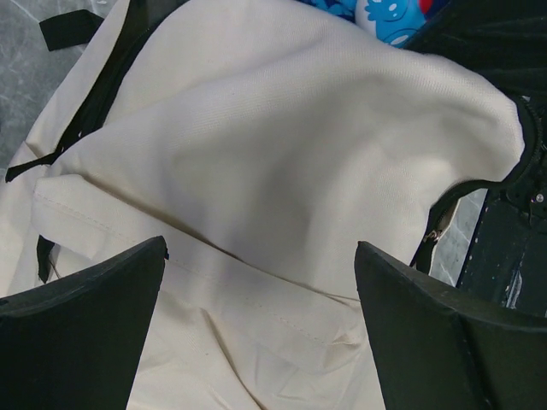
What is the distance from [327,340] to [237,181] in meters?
0.110

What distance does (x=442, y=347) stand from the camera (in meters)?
0.072

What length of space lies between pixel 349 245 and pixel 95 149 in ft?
0.537

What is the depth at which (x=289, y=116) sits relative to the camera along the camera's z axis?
0.596ft

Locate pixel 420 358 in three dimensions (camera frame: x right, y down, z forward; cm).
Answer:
(3.7, 3.7, 8.2)

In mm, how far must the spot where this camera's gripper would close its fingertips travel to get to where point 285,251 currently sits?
53

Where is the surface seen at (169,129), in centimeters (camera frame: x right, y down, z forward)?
(-5.8, -4.4, 18.7)

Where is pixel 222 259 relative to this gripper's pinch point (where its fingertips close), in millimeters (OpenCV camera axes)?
(-24, 13, 50)

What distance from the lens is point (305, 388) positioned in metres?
0.200

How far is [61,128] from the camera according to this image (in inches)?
9.30

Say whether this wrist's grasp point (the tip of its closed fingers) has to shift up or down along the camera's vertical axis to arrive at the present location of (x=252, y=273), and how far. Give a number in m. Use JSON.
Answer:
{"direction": "down", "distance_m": 0.022}

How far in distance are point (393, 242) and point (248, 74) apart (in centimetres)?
13.0

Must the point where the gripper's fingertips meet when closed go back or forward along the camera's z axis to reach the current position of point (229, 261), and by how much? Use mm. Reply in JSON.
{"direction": "forward", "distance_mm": 50}

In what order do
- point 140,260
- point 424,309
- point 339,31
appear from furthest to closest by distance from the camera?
point 339,31
point 140,260
point 424,309

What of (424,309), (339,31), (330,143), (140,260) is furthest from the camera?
(330,143)

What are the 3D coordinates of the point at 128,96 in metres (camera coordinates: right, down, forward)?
(-0.090, -0.070, 0.208)

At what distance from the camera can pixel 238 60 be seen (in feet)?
0.618

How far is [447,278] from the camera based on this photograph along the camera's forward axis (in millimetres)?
366

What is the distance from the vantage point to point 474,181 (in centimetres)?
19.8

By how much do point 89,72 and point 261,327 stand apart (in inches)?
8.16

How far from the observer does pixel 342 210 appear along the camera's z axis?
7.80 inches

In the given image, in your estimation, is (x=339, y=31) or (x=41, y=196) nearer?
(x=339, y=31)

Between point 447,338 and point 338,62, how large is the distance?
0.463ft

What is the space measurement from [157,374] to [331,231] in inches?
5.69

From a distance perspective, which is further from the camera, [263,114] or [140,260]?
[263,114]

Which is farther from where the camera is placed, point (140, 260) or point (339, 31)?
point (339, 31)

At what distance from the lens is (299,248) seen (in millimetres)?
199
